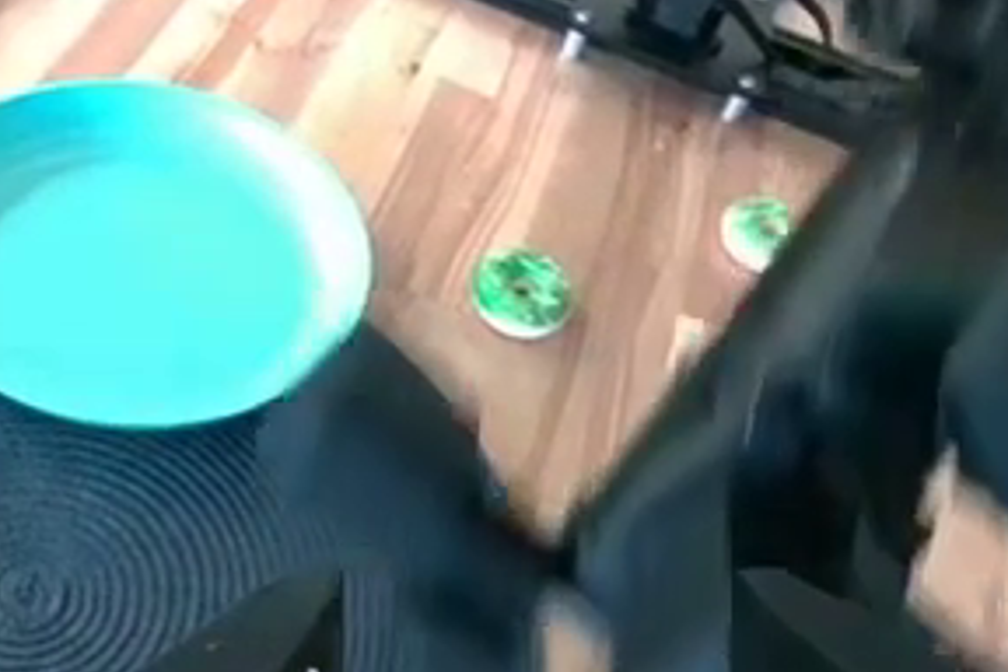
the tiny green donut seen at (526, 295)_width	50 mm
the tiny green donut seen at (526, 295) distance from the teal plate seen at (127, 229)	195 mm
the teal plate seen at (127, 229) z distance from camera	529 mm
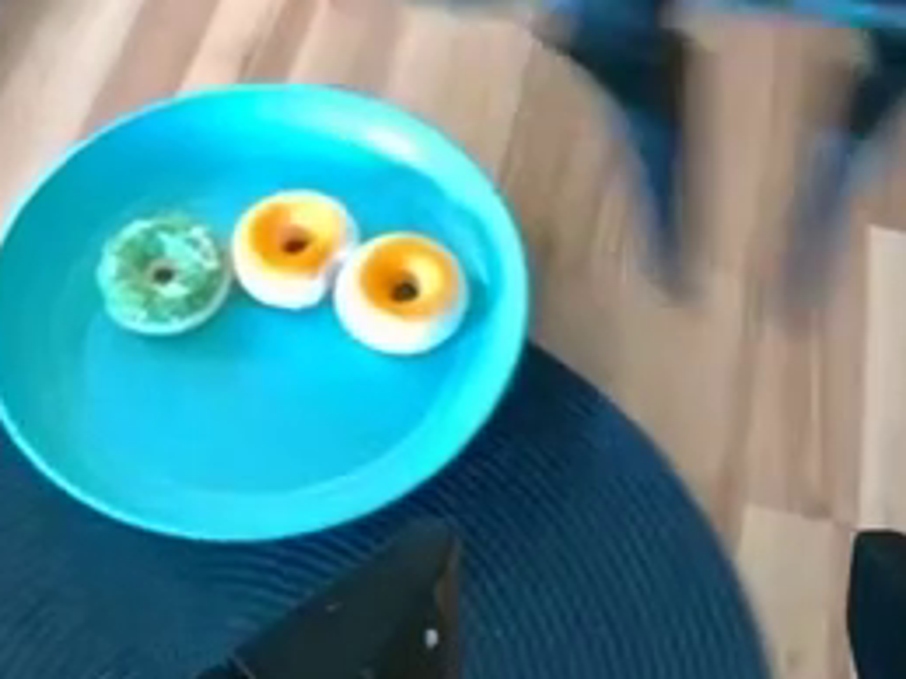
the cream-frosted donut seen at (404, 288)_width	51 mm
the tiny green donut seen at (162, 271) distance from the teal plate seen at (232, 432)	69 mm
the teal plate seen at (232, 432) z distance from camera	427 mm
